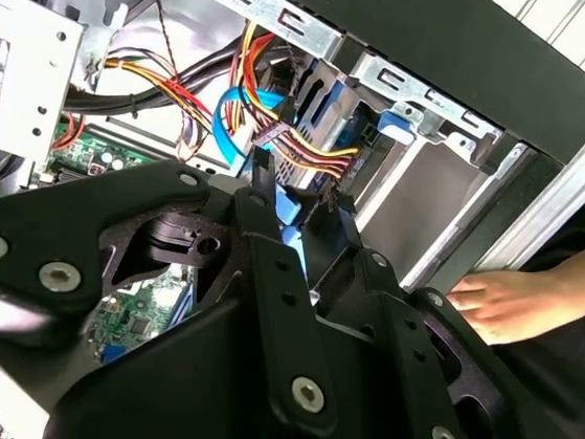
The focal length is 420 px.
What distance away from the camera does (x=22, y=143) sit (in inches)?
6.49

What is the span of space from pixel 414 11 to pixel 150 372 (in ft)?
0.510

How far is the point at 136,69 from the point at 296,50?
0.329ft

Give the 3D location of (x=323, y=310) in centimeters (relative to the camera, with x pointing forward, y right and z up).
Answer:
(12.3, 0.9, -2.7)

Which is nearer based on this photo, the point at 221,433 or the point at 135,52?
the point at 221,433

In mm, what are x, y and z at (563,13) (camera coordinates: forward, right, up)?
(350, 225, 171)

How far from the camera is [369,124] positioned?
0.202m

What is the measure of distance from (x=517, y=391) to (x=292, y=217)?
0.086m

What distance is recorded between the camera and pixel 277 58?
0.257 m

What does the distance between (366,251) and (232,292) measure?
0.048m

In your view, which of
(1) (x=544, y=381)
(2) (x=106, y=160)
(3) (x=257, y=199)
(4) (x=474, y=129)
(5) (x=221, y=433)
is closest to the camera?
(5) (x=221, y=433)

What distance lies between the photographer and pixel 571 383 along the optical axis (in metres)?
0.519

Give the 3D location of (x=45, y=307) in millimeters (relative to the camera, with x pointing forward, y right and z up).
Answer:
(59, -36, -13)

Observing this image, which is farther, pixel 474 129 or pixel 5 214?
pixel 474 129

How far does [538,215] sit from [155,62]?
1.394 feet

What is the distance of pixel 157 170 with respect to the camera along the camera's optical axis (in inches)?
4.09

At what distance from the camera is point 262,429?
62 millimetres

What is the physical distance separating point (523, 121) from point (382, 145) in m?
0.063

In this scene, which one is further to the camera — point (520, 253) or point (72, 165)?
point (520, 253)

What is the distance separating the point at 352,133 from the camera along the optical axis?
0.206 metres

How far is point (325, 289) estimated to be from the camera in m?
0.127

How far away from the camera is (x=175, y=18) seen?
29.2cm

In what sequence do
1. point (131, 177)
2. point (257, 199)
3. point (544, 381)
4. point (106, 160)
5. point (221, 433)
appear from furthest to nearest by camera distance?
1. point (544, 381)
2. point (106, 160)
3. point (257, 199)
4. point (131, 177)
5. point (221, 433)
